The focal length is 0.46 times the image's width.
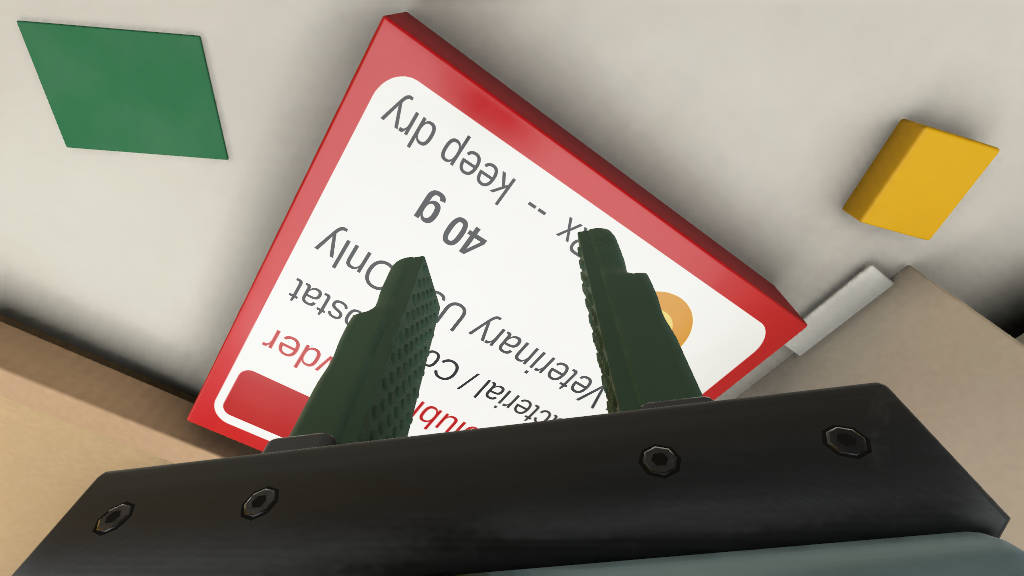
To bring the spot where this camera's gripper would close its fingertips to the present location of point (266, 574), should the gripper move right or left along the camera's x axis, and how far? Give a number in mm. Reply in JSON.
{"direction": "left", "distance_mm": 25}

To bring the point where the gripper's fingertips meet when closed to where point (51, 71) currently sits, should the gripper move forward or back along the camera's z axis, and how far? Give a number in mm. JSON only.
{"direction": "forward", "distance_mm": 129}

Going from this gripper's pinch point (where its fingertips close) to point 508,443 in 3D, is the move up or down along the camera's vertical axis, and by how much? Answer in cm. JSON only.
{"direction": "down", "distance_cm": 2.6}

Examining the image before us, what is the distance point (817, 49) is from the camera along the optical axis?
27.1 cm

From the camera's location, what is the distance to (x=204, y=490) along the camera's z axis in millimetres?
66

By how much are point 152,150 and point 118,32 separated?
66mm

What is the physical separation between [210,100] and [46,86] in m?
0.095

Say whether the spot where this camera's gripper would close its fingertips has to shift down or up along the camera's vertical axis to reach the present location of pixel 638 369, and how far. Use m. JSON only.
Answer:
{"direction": "down", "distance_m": 0.020}

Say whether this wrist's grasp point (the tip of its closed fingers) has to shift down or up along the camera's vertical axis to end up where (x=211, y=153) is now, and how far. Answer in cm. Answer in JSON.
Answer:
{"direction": "up", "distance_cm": 7.9}

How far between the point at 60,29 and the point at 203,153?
8.9 centimetres

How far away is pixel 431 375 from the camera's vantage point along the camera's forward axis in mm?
334

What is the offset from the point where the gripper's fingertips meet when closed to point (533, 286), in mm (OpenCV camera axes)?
(15, 4, 143)

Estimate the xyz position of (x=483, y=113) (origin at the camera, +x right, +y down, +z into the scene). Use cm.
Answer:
(-1.4, -8.7, 24.4)

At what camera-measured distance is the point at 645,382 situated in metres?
0.086

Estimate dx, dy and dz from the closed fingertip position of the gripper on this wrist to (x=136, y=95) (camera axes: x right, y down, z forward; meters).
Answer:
(-0.219, -0.108, 0.135)

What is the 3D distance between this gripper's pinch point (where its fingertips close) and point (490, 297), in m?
0.148

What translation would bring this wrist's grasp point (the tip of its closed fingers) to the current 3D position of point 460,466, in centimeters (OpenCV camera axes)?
(-0.5, 2.8, -9.1)

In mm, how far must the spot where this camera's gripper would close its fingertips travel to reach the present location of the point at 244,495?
100

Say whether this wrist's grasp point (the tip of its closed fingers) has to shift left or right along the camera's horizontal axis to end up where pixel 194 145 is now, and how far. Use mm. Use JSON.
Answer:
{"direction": "left", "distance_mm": 195}

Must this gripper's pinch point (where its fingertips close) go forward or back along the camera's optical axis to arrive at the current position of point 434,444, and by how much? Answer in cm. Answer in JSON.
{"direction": "back", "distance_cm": 8.7}
